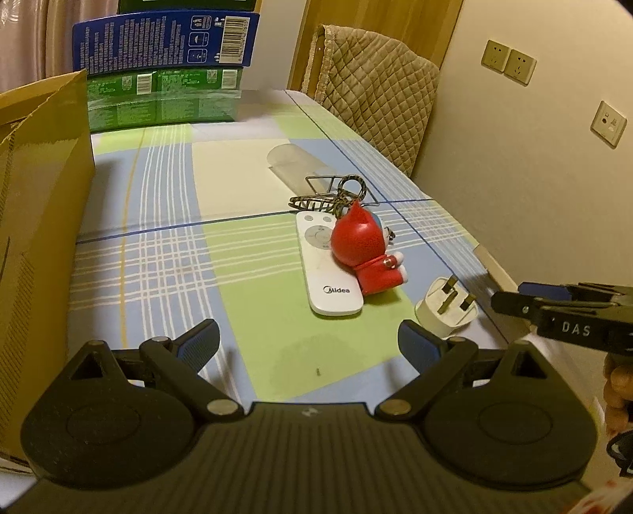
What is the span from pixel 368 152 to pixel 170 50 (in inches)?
13.82

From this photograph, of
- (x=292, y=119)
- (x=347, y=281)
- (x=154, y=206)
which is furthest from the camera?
(x=292, y=119)

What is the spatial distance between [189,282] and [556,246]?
0.83 meters

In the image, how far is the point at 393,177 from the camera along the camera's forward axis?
414 mm

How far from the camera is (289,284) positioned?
233 millimetres

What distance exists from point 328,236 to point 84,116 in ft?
0.96

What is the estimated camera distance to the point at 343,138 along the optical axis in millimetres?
482

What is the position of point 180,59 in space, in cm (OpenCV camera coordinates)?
(-18.8, -27.8, 33.1)

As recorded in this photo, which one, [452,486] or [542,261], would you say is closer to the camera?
[452,486]

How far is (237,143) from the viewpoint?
391 millimetres

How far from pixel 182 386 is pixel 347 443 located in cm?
4.4

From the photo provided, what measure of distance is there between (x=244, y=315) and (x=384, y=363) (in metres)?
0.11

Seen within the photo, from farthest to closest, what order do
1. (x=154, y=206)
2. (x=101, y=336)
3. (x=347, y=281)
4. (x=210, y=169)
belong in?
(x=210, y=169) > (x=154, y=206) > (x=347, y=281) > (x=101, y=336)

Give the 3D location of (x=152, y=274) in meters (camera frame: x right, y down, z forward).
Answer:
(-0.123, 0.019, 0.208)

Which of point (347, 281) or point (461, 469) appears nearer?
point (461, 469)

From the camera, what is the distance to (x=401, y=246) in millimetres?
298

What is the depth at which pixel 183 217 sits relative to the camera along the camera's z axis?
0.26 metres

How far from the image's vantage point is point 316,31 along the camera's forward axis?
542 mm

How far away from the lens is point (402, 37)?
640mm

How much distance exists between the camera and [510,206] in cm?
68.8

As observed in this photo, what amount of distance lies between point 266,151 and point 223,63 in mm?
162

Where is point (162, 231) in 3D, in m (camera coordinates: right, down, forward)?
(-0.134, -0.018, 0.244)

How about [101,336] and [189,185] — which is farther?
[189,185]
